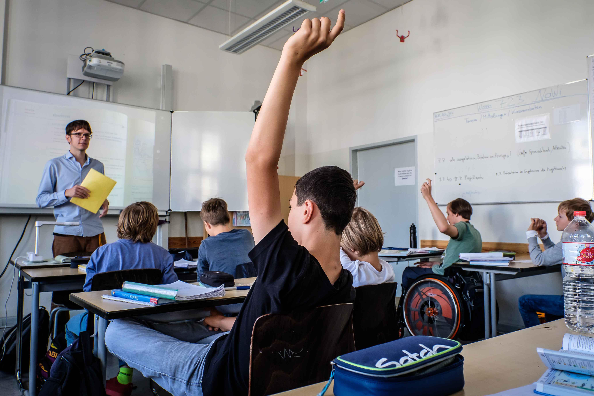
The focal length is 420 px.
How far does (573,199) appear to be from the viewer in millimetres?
2961

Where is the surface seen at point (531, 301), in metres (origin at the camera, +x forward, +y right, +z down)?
(2.96, 1.68, 0.74)

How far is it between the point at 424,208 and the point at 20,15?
4.54m

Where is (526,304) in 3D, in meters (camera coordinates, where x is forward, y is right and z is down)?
(2.99, 1.66, 0.77)

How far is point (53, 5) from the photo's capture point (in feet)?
14.3

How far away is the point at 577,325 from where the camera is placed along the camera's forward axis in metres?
1.10

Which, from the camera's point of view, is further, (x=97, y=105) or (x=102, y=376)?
(x=97, y=105)

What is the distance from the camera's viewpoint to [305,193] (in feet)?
3.46

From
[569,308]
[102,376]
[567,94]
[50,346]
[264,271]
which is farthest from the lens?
[567,94]

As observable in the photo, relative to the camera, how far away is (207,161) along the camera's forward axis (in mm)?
4983

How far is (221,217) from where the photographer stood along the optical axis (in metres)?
2.60

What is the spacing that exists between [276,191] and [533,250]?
2586mm

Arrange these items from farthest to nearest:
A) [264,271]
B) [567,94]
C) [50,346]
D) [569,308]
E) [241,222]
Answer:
[241,222] > [567,94] > [50,346] > [569,308] > [264,271]

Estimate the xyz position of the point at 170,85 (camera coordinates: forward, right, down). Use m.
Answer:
(4.98, -1.51, -1.33)

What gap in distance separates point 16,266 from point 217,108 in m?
3.28

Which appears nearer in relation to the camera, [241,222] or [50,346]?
[50,346]

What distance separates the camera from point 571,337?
2.82 ft

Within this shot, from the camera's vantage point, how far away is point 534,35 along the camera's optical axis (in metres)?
3.69

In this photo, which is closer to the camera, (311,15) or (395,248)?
(395,248)

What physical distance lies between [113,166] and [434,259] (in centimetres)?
359

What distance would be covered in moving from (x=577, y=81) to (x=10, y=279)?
540 cm

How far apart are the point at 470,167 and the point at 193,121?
3.12 m

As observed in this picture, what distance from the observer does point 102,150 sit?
4428 mm
